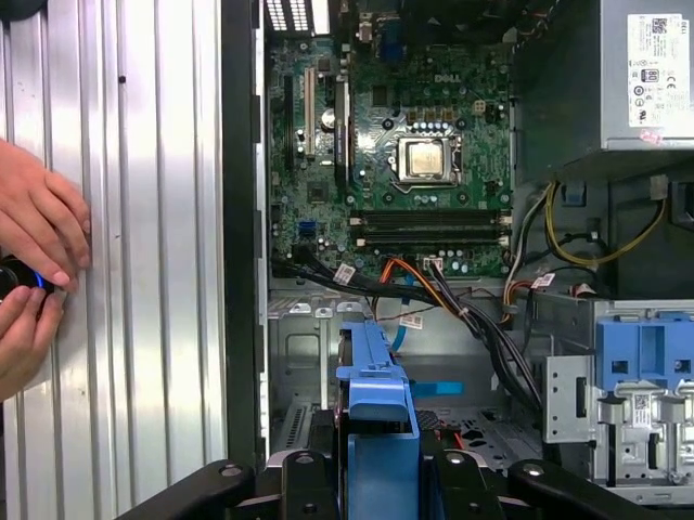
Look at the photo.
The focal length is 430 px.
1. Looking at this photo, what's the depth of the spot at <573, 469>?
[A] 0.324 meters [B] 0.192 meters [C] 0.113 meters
A
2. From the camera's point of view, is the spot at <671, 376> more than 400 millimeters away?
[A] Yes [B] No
B
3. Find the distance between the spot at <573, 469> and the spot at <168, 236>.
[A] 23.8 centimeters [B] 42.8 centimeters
B
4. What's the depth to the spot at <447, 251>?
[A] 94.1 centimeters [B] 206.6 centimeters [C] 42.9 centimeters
C
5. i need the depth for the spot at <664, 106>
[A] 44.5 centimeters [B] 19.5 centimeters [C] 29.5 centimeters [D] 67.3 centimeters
C
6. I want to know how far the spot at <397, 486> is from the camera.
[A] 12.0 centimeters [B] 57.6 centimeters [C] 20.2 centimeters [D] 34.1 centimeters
A
